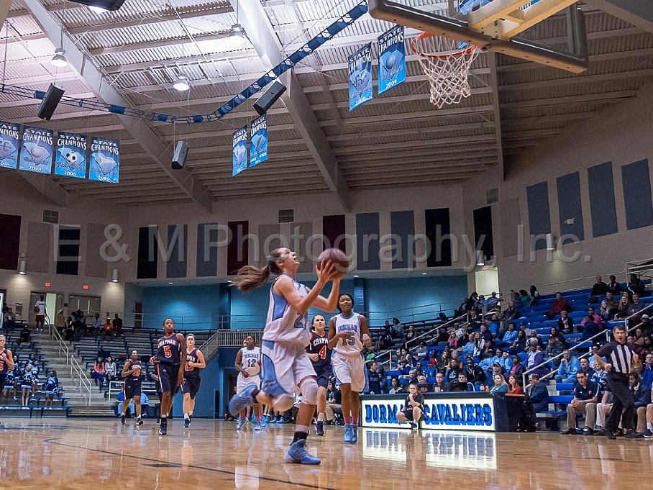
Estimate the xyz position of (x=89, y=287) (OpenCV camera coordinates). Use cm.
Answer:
(-1092, 195, 3135)

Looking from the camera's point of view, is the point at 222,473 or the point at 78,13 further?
the point at 78,13

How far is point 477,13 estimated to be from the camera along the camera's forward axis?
7263 mm

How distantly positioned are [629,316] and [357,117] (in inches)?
440

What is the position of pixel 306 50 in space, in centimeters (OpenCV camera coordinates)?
(-53, -505, 1773)

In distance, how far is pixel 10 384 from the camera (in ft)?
71.1

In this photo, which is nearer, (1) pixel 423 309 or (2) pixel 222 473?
(2) pixel 222 473

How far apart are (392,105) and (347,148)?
12.7 feet

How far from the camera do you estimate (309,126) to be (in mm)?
22935

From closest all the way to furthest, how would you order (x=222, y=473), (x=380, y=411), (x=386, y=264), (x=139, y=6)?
(x=222, y=473) → (x=380, y=411) → (x=139, y=6) → (x=386, y=264)

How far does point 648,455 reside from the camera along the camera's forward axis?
653 centimetres

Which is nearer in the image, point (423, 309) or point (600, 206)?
point (600, 206)

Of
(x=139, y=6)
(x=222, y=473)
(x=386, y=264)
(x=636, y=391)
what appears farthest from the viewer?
(x=386, y=264)

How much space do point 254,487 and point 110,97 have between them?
790 inches

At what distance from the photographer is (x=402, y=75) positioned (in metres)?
14.3

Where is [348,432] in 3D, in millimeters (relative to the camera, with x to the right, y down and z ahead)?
(259, 2207, 8048)

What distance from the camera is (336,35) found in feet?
62.2

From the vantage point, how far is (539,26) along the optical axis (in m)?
8.44

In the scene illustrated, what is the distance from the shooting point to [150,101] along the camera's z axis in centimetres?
2291

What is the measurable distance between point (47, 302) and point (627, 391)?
88.5 feet

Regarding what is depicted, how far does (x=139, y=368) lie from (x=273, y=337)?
400 inches

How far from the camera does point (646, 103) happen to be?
72.6ft

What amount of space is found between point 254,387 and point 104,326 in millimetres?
25101
